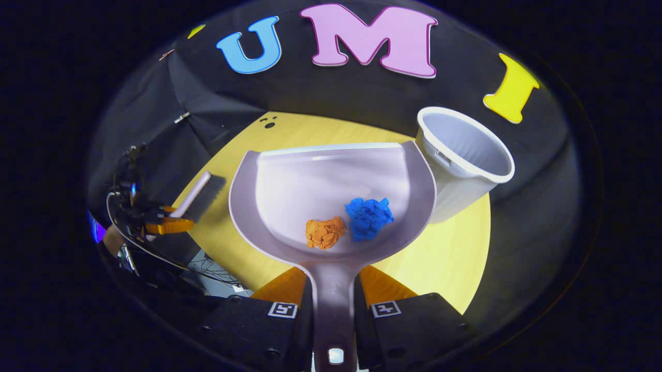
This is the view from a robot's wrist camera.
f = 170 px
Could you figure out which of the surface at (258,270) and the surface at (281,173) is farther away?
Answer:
surface at (258,270)
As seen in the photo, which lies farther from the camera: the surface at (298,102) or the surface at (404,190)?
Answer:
surface at (298,102)
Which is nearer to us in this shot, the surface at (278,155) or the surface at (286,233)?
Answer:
surface at (286,233)
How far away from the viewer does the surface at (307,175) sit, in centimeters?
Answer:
16.3
